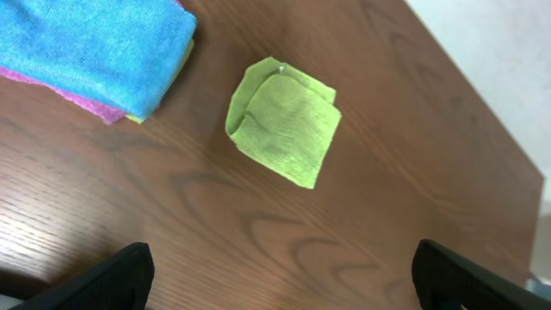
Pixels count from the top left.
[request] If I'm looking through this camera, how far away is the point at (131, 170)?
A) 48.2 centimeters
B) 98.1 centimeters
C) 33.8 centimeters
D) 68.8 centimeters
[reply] C
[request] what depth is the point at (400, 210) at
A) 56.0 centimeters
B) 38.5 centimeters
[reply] A
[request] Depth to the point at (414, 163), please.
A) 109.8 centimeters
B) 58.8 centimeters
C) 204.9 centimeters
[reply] B
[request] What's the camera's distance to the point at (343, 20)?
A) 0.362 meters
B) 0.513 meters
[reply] B
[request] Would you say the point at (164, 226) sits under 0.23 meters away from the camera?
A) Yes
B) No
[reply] B
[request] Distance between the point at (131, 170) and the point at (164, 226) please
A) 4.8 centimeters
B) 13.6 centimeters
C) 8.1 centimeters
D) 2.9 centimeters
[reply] C
